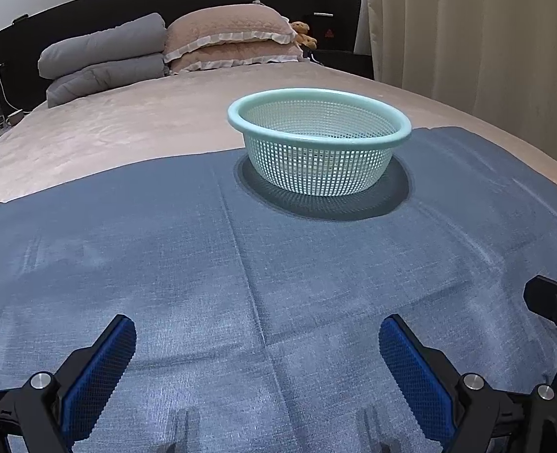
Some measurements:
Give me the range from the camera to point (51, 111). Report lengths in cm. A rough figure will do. 91 centimeters.
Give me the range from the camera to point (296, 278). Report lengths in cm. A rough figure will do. 22 centimeters.
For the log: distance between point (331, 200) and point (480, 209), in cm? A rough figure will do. 18 centimeters.
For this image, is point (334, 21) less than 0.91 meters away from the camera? Nope.
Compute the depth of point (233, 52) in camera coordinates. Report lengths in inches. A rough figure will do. 51 inches.
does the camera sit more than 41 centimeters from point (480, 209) Nope.
